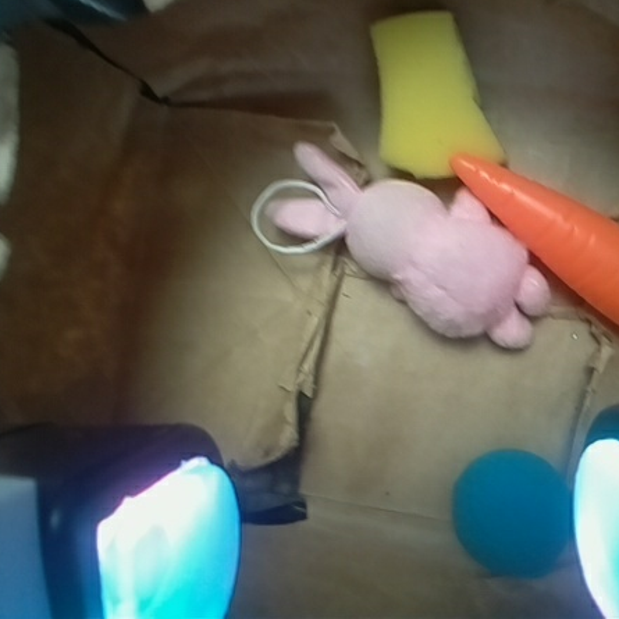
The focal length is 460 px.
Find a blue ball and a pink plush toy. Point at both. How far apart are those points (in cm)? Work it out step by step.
Blue ball: pixel (511, 508), depth ≈ 14.8 cm
Pink plush toy: pixel (447, 260), depth ≈ 15.2 cm
Offset across the image ≈ 8.4 cm
Depth offset = 15.2 - 14.8 = 0.4 cm
Total distance = √(offset across the image² + depth offset²) = √(8.4² + 0.4²) = 8.4 cm
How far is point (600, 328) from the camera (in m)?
0.170
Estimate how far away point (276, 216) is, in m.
0.173
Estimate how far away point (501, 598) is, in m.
0.170
